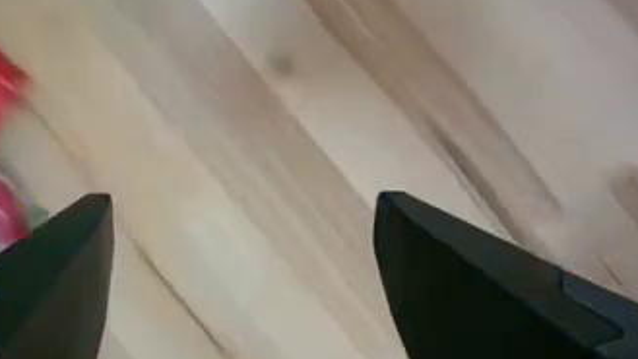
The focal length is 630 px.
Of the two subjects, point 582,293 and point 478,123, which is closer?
point 582,293

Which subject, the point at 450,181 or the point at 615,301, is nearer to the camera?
the point at 615,301

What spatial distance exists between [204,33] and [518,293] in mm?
197

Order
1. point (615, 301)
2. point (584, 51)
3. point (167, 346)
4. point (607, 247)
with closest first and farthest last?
point (615, 301) < point (584, 51) < point (607, 247) < point (167, 346)

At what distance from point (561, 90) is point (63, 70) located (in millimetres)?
197

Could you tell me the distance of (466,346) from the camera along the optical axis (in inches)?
3.40

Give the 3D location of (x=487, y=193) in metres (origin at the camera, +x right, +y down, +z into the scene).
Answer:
(0.064, 0.004, 0.263)

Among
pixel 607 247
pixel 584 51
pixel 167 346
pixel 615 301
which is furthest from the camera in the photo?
pixel 167 346

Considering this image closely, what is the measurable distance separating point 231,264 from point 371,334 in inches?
2.60

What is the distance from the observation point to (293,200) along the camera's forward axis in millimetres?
268

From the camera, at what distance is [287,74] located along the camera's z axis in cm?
25.2

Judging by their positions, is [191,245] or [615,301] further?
[191,245]

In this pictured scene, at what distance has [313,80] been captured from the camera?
0.252m

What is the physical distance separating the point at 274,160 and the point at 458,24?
88 mm

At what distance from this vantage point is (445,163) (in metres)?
0.261

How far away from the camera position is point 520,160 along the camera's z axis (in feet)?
0.849

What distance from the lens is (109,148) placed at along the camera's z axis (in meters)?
0.265

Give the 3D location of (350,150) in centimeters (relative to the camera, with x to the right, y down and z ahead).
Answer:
(1.1, -1.2, 26.1)

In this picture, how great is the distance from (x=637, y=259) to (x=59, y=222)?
240 millimetres

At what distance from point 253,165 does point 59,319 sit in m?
0.192

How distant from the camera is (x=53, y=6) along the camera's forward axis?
0.808 ft

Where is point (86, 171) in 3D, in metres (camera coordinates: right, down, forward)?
(-0.103, -0.003, 0.269)

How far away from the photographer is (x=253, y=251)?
276mm
